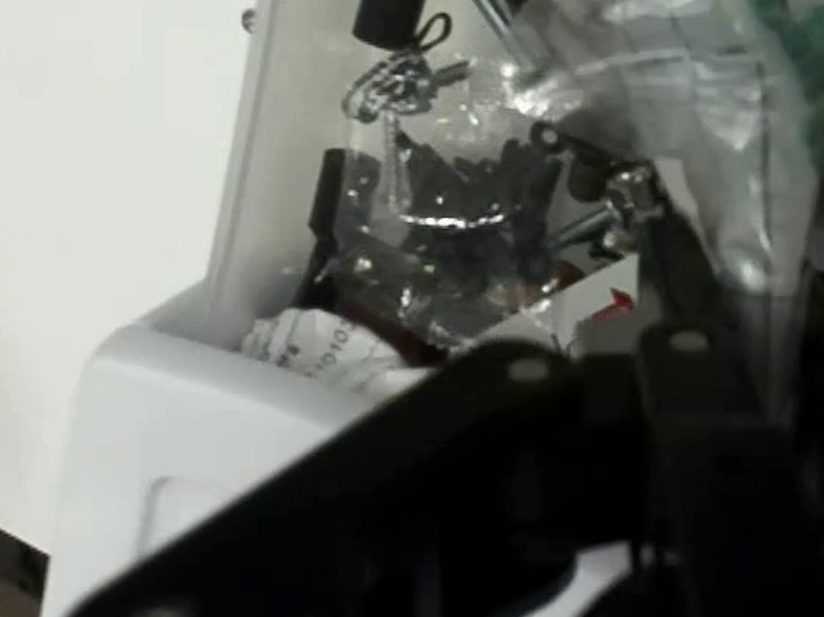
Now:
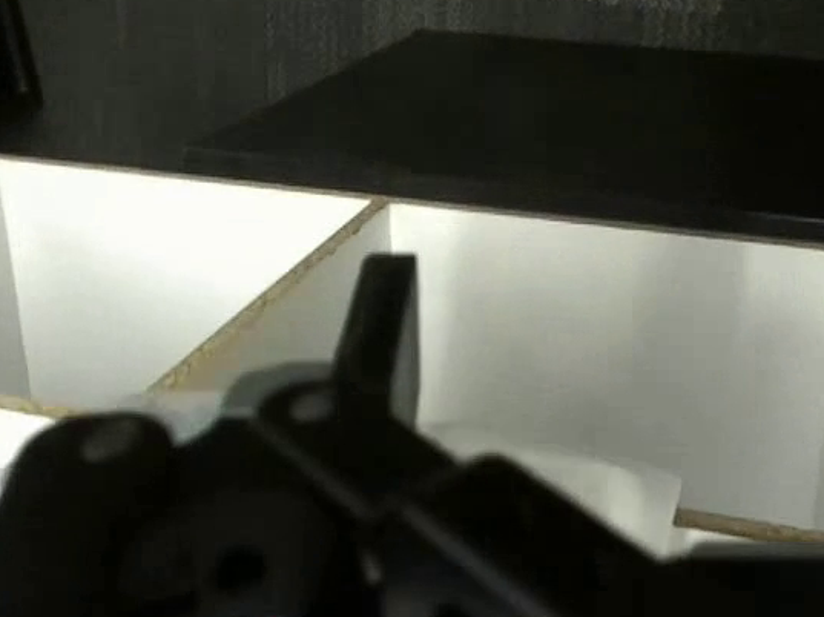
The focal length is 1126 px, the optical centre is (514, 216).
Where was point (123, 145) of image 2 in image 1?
out of view
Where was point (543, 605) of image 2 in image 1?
on the gripper
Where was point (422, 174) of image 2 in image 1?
out of view
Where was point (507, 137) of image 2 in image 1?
out of view
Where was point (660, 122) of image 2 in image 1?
out of view
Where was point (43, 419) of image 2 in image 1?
out of view
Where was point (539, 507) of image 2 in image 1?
on the gripper
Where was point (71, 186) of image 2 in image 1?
out of view
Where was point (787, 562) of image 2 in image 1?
on the gripper
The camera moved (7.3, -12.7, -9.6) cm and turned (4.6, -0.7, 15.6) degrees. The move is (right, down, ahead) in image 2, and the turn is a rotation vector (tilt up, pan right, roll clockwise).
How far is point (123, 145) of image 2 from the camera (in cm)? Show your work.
Same point in image 1: out of view, so can't triangulate
Depth by eye ≈ 135.5 cm
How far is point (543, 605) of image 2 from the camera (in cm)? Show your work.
Same point in image 1: it moves with the camera, so can't triangulate
Depth by eye ≈ 8.1 cm
